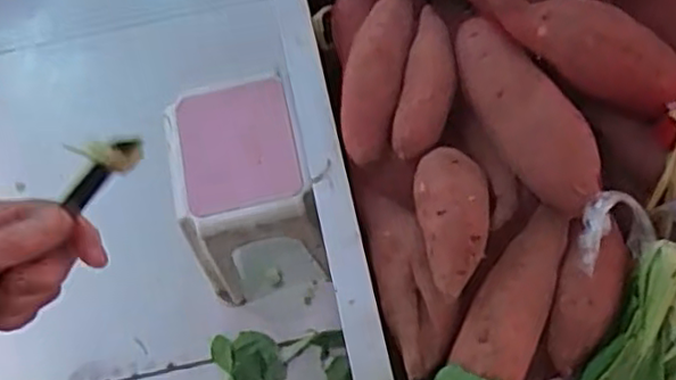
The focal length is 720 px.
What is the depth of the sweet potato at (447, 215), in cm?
55.4
